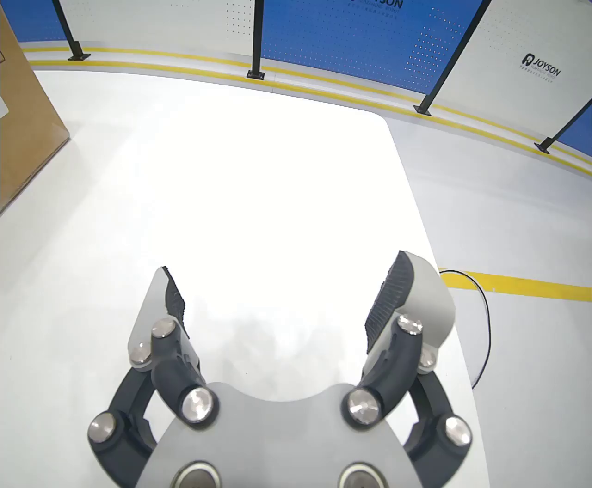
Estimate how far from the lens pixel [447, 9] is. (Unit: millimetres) 1369 millimetres.
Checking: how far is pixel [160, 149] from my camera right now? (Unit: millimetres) 276 millimetres.
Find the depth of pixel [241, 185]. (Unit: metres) 0.265 metres.
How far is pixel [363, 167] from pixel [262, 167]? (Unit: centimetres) 14.3 centimetres.
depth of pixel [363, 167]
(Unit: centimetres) 31.9 centimetres.
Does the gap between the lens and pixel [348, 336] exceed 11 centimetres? Yes.
